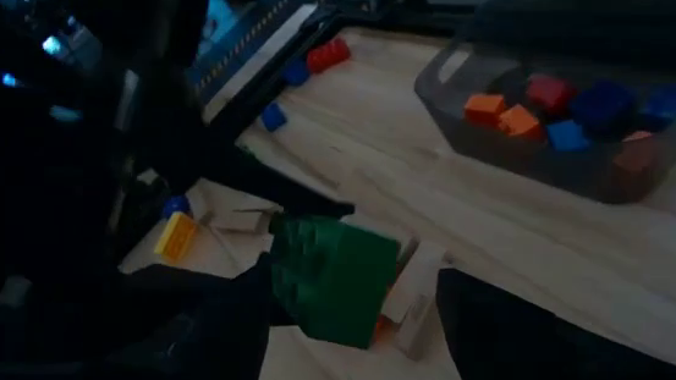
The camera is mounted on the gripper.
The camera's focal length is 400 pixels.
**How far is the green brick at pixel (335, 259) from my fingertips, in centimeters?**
My estimate: 1.7 centimeters.

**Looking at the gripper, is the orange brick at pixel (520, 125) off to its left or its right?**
I'd say right.

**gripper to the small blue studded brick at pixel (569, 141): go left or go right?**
Hmm, right.

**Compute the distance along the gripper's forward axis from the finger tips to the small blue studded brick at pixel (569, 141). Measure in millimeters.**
Roughly 209 millimeters ahead of the tips.

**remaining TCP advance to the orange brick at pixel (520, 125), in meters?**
I'd say 0.244 meters.

